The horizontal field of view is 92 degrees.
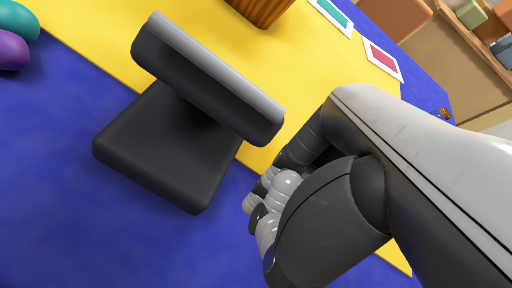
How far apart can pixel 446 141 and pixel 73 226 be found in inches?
16.69

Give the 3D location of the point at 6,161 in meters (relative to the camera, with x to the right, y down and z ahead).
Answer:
(-0.337, 0.024, 0.337)

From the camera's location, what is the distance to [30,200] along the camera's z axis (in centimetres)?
33.2

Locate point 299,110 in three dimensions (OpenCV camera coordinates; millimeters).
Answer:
(123, -95, 707)

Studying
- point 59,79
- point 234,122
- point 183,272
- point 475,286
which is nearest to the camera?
point 475,286

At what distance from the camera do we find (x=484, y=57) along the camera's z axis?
6.735 feet

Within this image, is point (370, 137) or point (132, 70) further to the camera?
point (132, 70)

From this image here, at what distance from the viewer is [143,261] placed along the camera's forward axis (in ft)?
1.202

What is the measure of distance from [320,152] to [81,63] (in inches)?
18.64

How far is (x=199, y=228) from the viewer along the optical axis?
1.406 feet

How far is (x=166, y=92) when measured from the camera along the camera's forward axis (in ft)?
1.456

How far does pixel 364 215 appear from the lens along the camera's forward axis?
95 millimetres

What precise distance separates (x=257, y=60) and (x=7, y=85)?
0.526 meters

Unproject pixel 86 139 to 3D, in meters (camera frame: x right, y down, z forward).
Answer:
(-0.271, -0.007, 0.399)

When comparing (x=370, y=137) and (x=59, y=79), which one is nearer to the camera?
(x=370, y=137)

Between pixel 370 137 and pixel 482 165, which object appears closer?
pixel 482 165

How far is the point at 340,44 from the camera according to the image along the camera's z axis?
1055 mm

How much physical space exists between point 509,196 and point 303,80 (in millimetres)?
760

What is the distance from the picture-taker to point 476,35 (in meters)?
2.230

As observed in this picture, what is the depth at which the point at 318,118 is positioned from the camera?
0.173m

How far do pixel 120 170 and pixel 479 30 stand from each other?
3.018 meters

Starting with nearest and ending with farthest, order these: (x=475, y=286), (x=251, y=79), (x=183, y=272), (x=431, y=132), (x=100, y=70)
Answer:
(x=475, y=286) → (x=431, y=132) → (x=183, y=272) → (x=100, y=70) → (x=251, y=79)

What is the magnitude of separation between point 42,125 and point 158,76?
0.771 ft
